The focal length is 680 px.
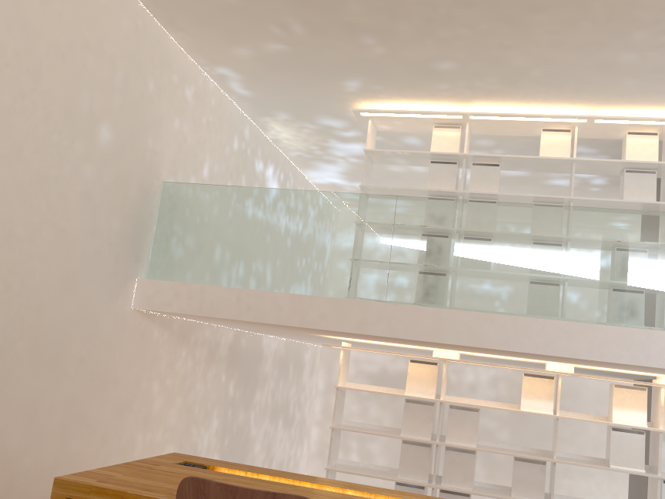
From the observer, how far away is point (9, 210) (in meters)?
3.71

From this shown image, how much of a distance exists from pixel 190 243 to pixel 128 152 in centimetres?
79

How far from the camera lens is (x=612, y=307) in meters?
4.29

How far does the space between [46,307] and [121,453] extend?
4.90ft

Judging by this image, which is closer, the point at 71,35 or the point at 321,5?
the point at 71,35

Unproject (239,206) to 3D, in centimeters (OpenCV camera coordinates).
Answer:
(-68, -32, 504)

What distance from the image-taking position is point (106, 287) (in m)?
4.65

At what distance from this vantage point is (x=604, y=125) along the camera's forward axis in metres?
5.60

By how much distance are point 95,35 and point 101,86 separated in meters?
0.32

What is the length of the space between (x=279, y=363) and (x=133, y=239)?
376 centimetres

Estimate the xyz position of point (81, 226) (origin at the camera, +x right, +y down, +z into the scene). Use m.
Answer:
(-1.59, -0.14, 4.33)

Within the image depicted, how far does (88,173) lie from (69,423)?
1.59 metres

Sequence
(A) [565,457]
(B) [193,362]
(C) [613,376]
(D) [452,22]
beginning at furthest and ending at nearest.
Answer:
(C) [613,376] → (B) [193,362] → (A) [565,457] → (D) [452,22]

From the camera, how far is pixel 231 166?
21.2ft

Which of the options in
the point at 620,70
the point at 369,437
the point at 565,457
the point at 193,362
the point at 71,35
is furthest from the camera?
the point at 369,437

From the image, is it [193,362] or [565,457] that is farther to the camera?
[193,362]

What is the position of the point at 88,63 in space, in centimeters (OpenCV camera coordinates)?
(-152, -116, 426)

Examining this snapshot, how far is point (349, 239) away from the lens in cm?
479

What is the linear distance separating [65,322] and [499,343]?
2.72 meters

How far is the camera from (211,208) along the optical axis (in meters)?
5.10

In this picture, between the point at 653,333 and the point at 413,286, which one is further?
the point at 413,286

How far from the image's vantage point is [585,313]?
432 cm

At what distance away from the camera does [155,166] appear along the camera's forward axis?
202 inches
